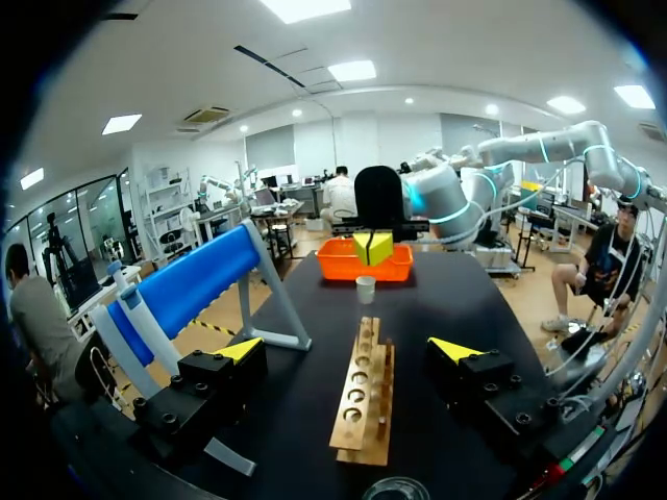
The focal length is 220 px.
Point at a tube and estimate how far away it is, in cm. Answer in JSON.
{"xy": [365, 290], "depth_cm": 56.9}
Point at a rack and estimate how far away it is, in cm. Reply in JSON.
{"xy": [359, 401], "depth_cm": 24.1}
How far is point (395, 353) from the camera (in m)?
0.40
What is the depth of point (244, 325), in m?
0.45
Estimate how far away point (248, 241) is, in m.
0.34
